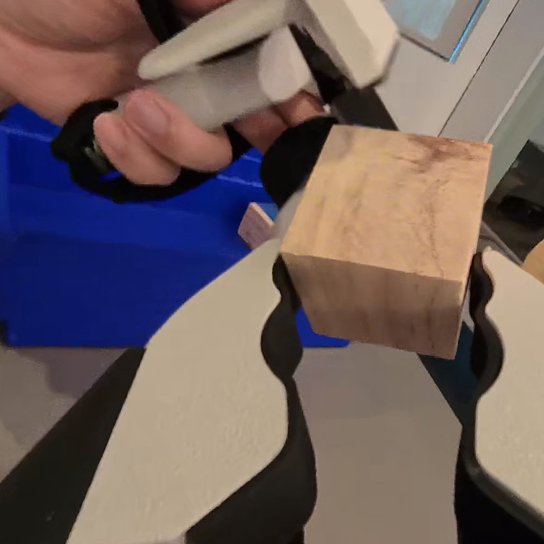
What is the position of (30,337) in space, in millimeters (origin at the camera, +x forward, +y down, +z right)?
(363, 43, -144)

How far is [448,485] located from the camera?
15.42 inches

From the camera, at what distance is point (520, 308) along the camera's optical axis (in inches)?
3.69

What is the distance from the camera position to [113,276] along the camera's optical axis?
1.119 feet

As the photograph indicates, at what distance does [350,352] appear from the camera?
482mm

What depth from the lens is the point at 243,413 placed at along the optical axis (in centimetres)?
8.0

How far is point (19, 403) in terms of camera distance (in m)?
0.339

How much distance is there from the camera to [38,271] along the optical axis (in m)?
0.325

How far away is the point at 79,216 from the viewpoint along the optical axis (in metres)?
0.497

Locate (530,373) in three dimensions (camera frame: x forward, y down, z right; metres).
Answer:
(0.078, 0.017, 0.044)

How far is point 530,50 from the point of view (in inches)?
116.24

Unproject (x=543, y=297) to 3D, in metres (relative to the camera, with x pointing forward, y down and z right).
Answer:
(0.096, 0.005, 0.056)
